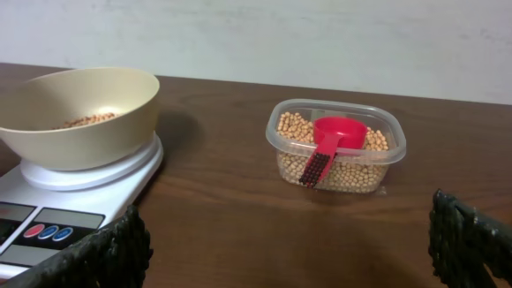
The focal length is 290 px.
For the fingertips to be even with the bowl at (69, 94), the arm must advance 27.7 cm.
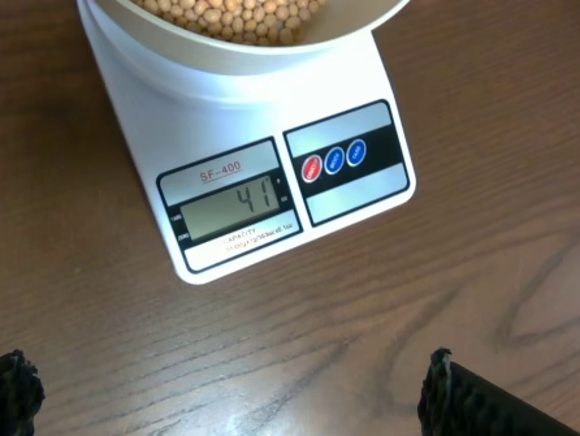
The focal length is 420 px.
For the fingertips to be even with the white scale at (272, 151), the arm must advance 15.4 cm.
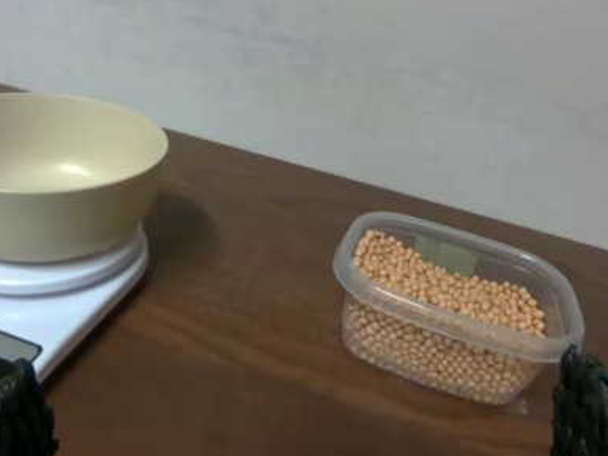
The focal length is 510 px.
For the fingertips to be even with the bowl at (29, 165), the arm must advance 31.1 cm.
